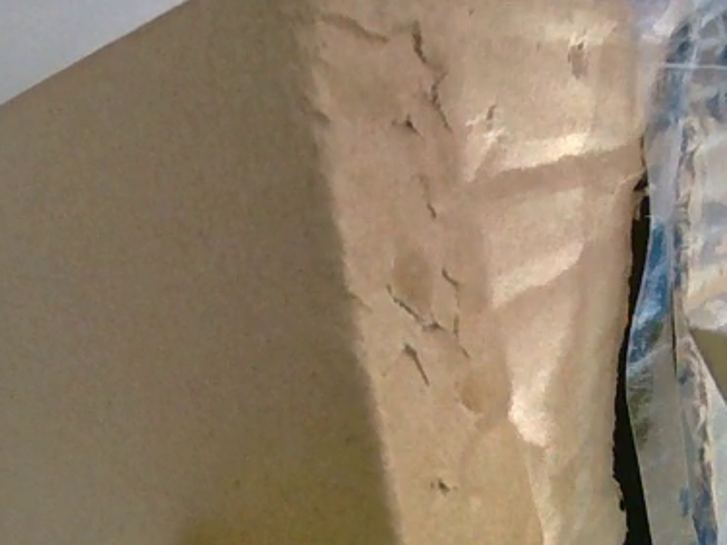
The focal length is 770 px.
### Quick one: depth of pixel (468,222)?
79 millimeters

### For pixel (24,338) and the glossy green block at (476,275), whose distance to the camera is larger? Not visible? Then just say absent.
absent

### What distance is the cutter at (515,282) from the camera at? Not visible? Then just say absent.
absent

### Does the box at (208,334) lie beyond 50 millimeters of the camera? True or false? Not visible? Then just say absent.
True

### Q: distance between pixel (685,299) and pixel (625,295)?
14 millimeters

